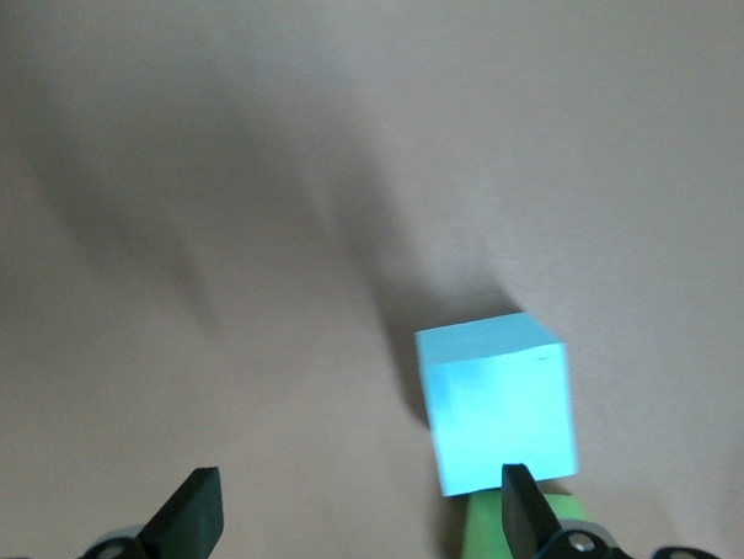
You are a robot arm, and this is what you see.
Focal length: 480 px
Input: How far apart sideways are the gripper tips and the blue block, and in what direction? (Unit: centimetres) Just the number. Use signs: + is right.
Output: 5.1
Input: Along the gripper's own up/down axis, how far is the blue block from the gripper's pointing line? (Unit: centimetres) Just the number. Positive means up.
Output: 2.6
